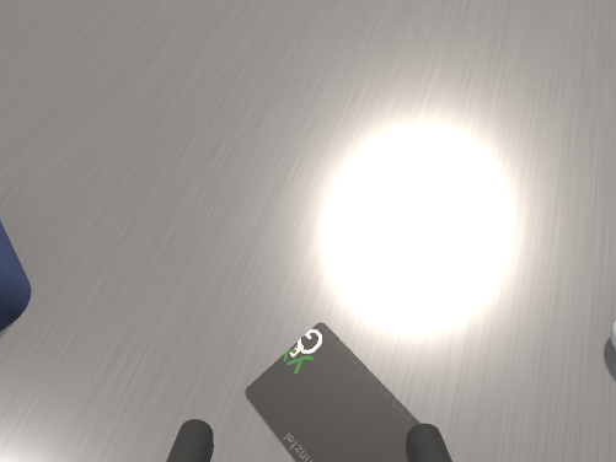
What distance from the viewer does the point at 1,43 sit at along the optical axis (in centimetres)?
39.9

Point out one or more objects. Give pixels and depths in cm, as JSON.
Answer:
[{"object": "card", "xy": [338, 424], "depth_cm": 22.1}]

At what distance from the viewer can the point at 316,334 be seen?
24.3cm

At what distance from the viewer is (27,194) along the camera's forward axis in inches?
12.20

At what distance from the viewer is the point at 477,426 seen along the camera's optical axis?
8.50 inches

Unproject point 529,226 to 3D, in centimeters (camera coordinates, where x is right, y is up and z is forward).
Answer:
(12.4, 0.3, 26.2)

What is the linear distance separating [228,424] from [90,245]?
14.2cm

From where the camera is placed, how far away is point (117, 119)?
33.7 cm

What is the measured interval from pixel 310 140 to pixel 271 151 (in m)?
0.028

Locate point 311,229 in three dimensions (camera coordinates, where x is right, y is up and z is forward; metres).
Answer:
(0.002, 0.001, 0.275)

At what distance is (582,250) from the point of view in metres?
0.253

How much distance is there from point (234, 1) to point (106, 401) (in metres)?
0.331

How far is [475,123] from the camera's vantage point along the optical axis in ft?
0.990

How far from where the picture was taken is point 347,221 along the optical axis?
0.903ft
